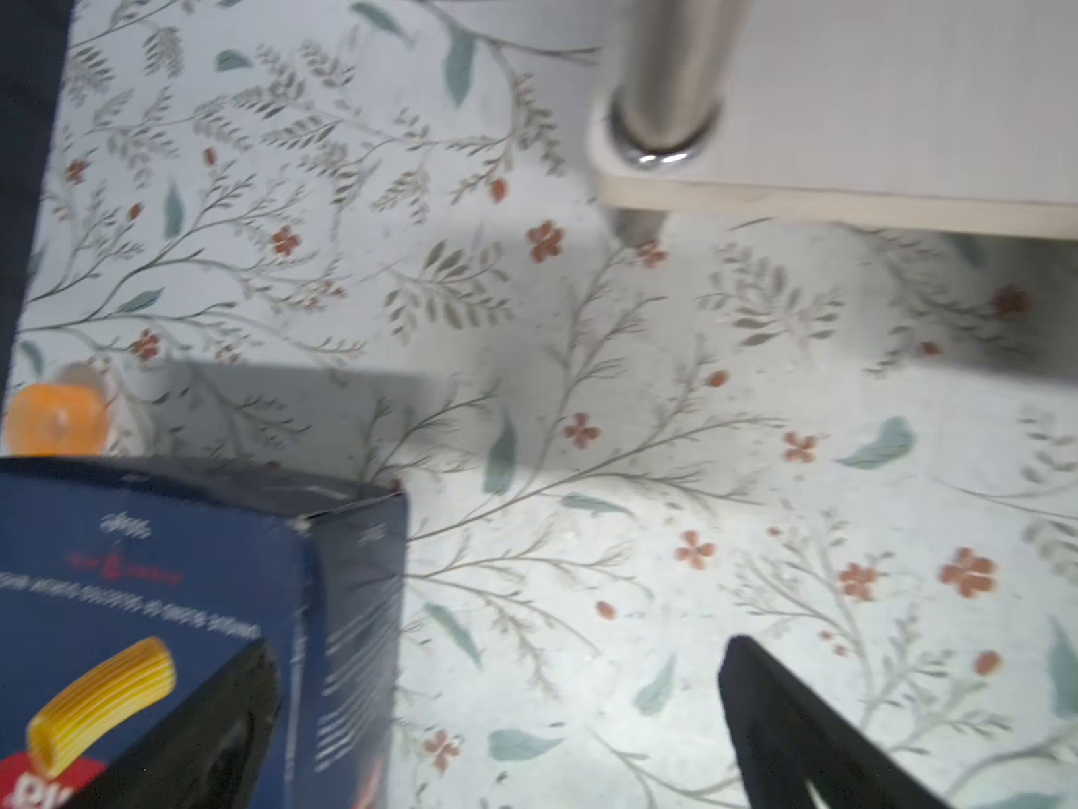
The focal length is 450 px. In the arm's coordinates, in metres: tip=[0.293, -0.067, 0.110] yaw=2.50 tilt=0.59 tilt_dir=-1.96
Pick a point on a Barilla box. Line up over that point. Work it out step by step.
Barilla box: pixel (122, 571)
Where the gripper would land: (537, 556)
Gap right in the image ≈ -0.126 m
Gap up in the image ≈ 0.006 m, after correcting for the viewing angle (in raw pixels, the point is below the landing spot)
Image right, in the arm's axes = (cos(yaw), sin(yaw)) = (cos(2.50), sin(2.50)) = (-0.801, 0.598)
Image up, in the arm's axes = (-sin(yaw), cos(yaw)) = (-0.598, -0.801)
Move = gap right × image right + gap up × image up = -0.126 × (-0.801, 0.598) + 0.006 × (-0.598, -0.801) = (0.097, -0.080) m
Target = tip + move = (0.293, -0.067) + (0.097, -0.080) = (0.390, -0.147) m
Distance to move = √(0.097² + (-0.080)²) = 0.126 m
Lined up before the move (within 0.02 m)? 0.126 ≥ 0.02, so no
